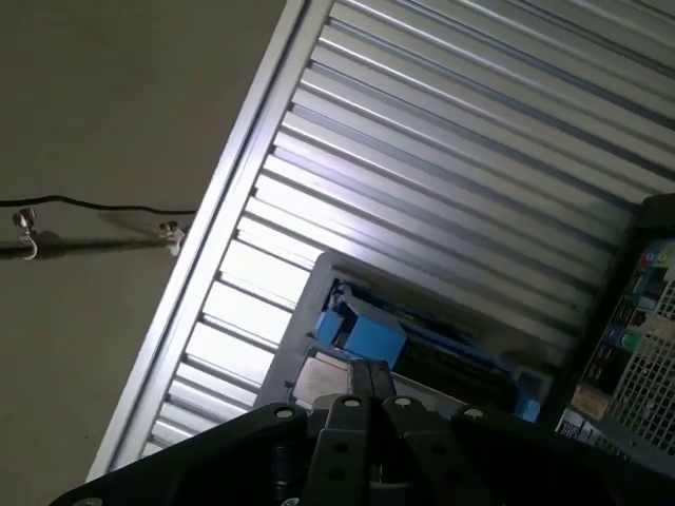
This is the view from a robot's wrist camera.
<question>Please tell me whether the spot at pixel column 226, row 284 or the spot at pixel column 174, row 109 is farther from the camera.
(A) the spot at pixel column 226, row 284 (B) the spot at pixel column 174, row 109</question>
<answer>B</answer>
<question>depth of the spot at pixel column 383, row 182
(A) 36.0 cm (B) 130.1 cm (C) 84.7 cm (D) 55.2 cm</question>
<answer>A</answer>
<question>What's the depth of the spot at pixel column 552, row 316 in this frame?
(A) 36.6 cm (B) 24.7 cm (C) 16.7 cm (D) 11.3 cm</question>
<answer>A</answer>
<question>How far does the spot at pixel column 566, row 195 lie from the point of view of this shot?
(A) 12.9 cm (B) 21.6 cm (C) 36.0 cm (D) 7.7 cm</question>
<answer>C</answer>
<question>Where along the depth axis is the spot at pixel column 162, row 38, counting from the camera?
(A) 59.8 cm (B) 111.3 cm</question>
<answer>B</answer>
